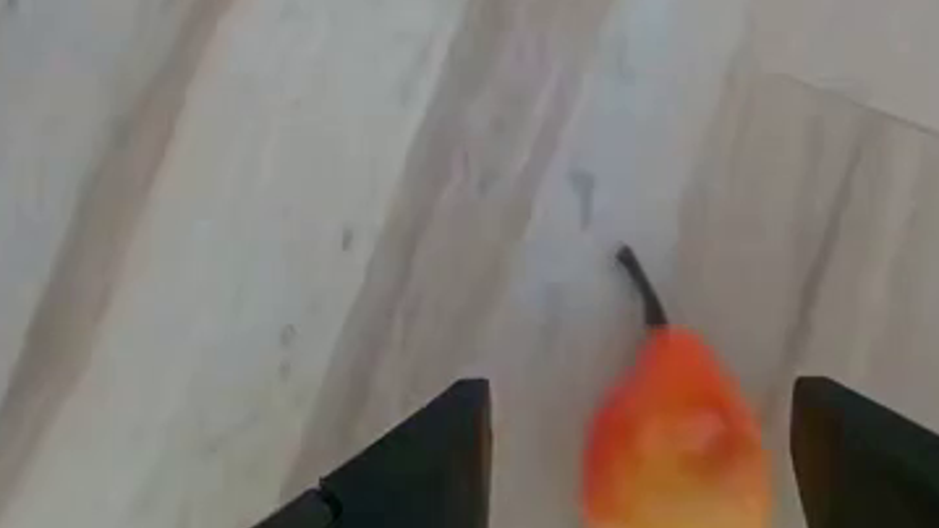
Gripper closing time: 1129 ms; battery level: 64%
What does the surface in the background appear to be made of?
The surface appears to be made of wood or a wood-effect material.
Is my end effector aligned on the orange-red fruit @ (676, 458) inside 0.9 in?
yes
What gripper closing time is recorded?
The recorded gripper closing time is 1129 ms.
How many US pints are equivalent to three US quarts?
Six US pints
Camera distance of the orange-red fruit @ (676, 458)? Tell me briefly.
The depth is 4.6 in.
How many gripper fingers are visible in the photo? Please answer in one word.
Two
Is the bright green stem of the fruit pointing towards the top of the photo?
The stem does point towards the top of the photo, but it is dark brown or black rather than bright green.
